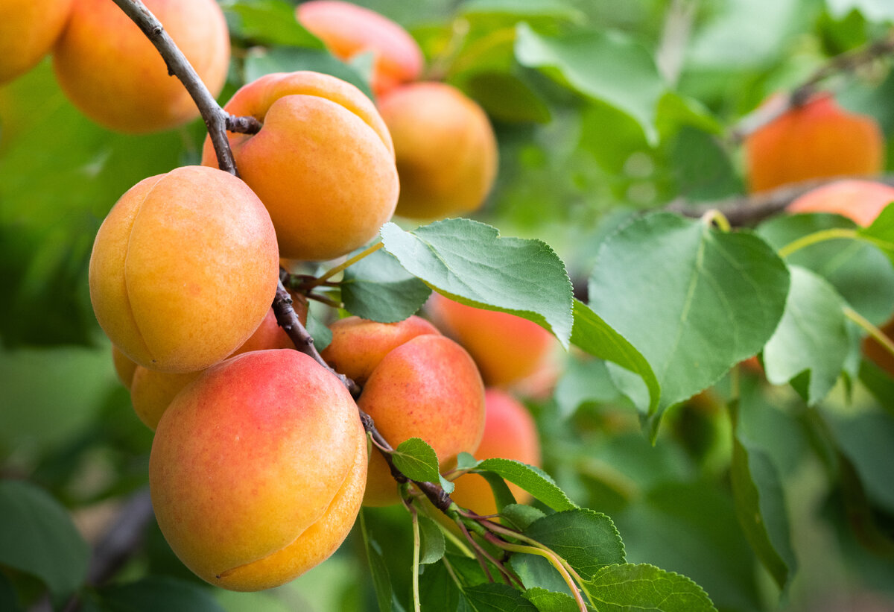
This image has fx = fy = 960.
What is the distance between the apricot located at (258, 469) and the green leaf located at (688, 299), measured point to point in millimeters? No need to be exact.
about 128 millimeters
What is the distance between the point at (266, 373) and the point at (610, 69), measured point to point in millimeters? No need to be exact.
about 195 millimeters
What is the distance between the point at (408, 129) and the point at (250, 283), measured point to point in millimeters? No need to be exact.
about 158 millimeters
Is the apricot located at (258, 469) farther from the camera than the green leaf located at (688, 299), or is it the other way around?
the green leaf
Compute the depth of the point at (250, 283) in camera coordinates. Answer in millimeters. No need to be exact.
about 194 millimeters
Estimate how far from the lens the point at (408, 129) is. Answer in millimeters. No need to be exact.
about 339 millimeters
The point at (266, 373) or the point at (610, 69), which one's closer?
the point at (266, 373)
